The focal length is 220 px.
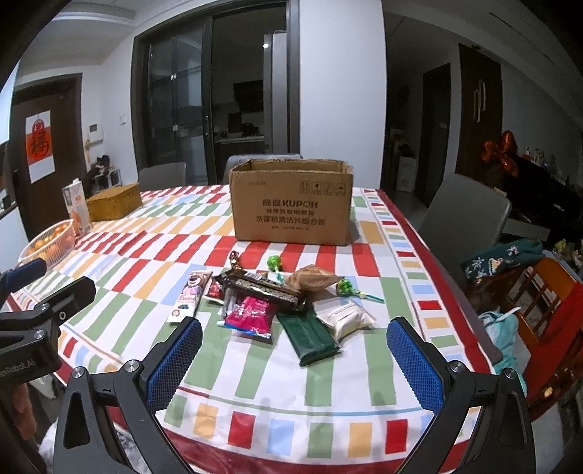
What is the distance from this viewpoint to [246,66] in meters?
2.694

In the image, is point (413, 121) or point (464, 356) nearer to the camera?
point (464, 356)

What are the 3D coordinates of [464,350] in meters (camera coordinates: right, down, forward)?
(0.230, 0.134, 0.217)

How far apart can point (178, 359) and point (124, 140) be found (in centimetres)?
244.4

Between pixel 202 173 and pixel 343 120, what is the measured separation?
1.259 metres

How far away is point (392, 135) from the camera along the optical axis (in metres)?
3.264

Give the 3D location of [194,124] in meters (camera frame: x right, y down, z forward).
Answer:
(-0.855, -1.078, 1.553)

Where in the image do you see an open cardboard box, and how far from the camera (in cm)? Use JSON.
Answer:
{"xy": [291, 205], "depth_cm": 41.5}

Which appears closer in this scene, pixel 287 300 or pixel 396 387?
pixel 396 387

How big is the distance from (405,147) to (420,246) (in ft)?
11.607

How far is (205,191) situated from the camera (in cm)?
82.4

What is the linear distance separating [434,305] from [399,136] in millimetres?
3867

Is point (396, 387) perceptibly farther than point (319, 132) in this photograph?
No

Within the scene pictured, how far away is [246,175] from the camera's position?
39.3cm

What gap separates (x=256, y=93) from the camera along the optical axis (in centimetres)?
300.8

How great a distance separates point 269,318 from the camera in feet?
0.914

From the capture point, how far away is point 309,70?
1.163m

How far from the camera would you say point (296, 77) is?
3.939ft
